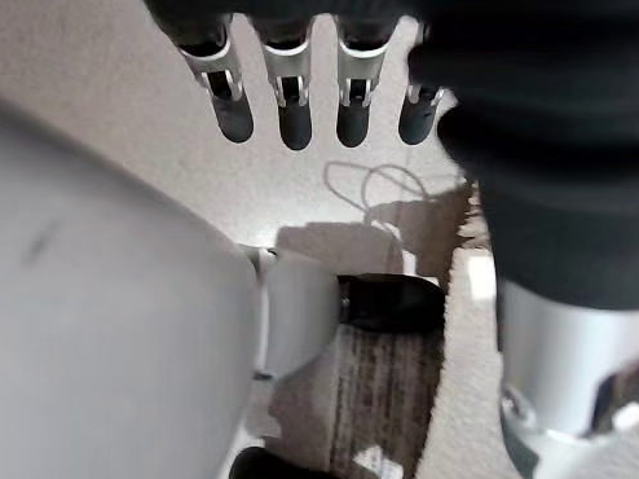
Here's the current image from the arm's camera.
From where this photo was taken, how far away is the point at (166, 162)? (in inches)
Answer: 22.3
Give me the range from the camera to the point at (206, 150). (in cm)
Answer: 56.6
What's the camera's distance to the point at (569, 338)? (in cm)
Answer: 7.9
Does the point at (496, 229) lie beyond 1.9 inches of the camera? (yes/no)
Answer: Yes
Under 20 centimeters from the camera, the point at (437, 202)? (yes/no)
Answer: No
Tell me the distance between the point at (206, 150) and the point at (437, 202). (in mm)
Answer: 325
